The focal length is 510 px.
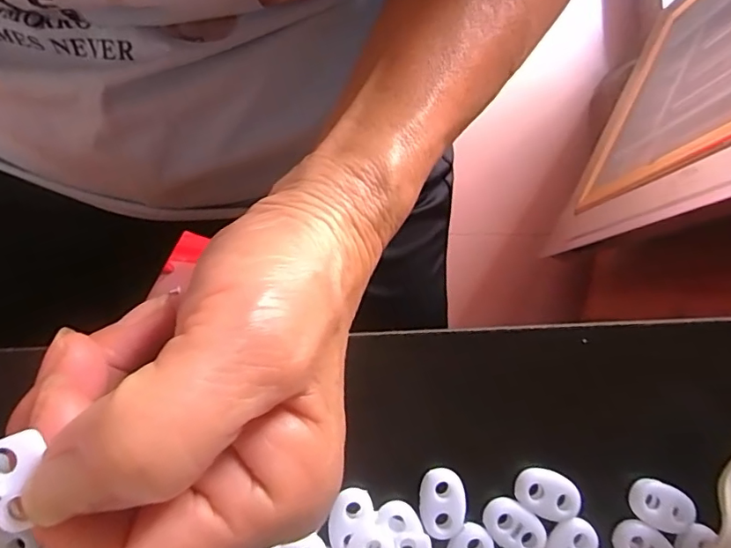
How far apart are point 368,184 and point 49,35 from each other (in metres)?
0.170

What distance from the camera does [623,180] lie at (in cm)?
73.8

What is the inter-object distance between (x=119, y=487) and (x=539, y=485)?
14.2 cm

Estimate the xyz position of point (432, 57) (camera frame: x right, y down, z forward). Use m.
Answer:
(0.022, -0.072, 0.169)

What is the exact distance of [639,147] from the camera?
733 millimetres

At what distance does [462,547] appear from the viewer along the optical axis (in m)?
0.178

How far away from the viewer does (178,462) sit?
0.299 ft

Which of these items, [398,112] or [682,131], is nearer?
[398,112]

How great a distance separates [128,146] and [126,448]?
0.190 meters

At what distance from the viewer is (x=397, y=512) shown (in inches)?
7.02

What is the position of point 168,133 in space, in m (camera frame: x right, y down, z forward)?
(-0.095, -0.068, 0.241)

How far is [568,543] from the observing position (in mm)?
180

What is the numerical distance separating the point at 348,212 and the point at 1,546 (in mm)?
117

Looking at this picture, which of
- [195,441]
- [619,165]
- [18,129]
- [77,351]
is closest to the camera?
[195,441]

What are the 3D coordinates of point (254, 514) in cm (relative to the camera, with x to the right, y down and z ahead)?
(-2.4, 5.1, 10.8)

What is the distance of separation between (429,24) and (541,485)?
166mm

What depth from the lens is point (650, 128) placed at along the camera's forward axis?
0.734 m

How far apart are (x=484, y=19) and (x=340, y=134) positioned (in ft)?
0.217

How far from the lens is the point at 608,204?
0.724 metres

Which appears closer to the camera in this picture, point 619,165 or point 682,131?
point 682,131

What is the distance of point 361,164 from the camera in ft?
0.501

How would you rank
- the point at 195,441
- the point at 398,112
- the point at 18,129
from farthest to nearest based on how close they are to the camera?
the point at 18,129, the point at 398,112, the point at 195,441

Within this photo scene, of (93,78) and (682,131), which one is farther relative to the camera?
(682,131)
